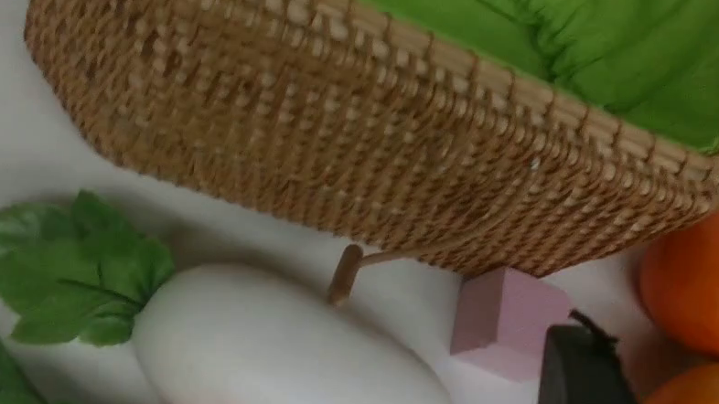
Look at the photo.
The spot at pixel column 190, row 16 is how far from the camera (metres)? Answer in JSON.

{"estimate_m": 0.228}

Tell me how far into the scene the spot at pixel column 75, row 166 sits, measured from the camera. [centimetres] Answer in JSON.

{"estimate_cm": 31.4}

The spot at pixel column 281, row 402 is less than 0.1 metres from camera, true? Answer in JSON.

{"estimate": false}

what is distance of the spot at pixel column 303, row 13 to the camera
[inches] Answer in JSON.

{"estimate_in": 9.0}

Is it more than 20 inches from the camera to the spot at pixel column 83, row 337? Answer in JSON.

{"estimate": false}

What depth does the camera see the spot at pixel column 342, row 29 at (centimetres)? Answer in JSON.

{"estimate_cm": 23.3}

